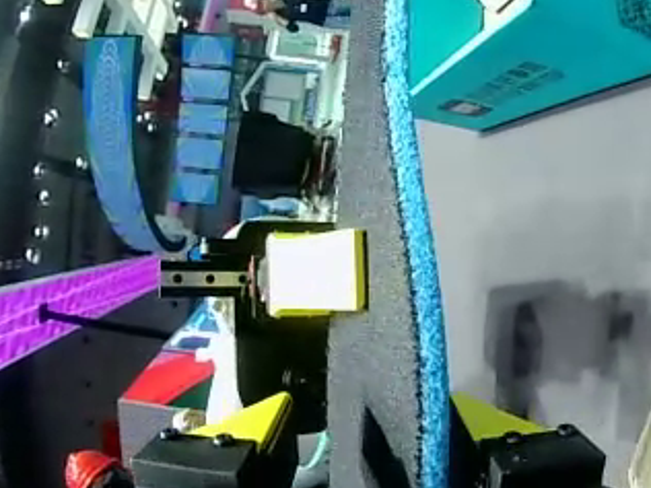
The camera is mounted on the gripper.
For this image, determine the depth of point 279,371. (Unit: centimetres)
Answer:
21.3 cm
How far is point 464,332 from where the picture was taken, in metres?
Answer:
0.596 m
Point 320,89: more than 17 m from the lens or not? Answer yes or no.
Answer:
No
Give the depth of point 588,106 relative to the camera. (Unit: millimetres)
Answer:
354 mm
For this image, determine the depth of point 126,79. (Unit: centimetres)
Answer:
668.3 cm
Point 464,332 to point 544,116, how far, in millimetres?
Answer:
321 mm
